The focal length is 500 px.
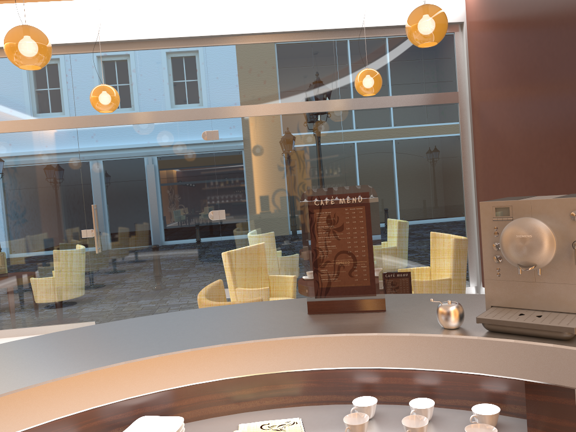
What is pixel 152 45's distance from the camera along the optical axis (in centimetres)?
613

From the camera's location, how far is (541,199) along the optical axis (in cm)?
130

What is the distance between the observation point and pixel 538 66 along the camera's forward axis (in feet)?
15.9

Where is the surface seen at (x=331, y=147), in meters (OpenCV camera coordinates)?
(0.55, -0.87, 6.35)

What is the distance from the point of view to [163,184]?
622 cm

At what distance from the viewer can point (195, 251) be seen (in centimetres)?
628

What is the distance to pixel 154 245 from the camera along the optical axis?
246 inches

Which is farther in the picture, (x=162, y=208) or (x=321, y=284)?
(x=162, y=208)

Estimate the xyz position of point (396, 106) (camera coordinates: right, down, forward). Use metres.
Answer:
(1.39, -1.40, 6.38)

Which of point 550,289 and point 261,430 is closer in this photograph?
point 550,289

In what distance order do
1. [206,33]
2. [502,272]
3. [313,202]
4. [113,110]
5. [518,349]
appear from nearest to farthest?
[518,349]
[502,272]
[313,202]
[113,110]
[206,33]

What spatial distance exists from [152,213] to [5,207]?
1.77 meters

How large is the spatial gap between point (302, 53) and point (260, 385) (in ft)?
17.6

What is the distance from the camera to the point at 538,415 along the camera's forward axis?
1.27m

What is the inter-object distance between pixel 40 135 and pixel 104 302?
219 centimetres

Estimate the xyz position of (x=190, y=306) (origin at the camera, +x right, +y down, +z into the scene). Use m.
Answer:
(-1.23, 1.14, 6.30)

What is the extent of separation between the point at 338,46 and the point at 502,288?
5.44 metres

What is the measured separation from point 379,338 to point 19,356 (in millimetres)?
1022

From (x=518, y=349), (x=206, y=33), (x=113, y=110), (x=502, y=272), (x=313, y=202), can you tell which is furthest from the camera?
(x=206, y=33)

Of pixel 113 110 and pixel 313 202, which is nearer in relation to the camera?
pixel 313 202

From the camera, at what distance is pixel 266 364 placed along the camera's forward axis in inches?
55.5

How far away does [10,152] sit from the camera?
239 inches

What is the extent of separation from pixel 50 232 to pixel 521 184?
5507mm
